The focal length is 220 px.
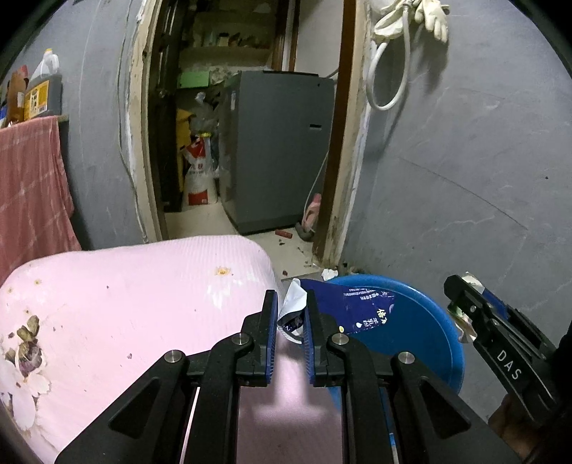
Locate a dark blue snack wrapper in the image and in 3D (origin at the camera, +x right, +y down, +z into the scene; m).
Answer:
(358, 307), at (0.053, 0.050, 0.153)

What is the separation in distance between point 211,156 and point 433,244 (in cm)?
144.3

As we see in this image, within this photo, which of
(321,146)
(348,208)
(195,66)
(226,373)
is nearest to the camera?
(226,373)

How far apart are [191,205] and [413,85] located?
1.50 m

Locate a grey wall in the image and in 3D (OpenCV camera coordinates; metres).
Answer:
(465, 161), at (0.498, -0.223, 0.431)

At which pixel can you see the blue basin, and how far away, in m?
(422, 321), 0.299 m

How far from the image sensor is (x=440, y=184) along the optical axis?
0.53m

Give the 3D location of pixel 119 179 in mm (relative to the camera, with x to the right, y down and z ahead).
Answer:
(-486, -177, 481)

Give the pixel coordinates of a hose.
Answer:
(390, 71)

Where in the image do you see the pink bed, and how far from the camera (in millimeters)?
[143,303], 162 millimeters

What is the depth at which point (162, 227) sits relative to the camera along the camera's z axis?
0.70 metres

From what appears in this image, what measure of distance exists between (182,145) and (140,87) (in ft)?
3.21

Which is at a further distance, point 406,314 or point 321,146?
point 321,146

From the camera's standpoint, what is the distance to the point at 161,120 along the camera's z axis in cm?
103.6

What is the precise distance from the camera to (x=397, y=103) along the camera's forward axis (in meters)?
0.60

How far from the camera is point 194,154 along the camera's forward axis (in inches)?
51.87

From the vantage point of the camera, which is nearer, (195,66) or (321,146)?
(321,146)

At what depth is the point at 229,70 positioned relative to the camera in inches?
53.18

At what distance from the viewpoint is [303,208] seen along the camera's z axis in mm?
1240

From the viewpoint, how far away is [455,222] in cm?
50.4

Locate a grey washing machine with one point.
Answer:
(279,150)

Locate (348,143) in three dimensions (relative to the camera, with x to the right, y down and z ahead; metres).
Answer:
(0.224, -0.358, 0.726)
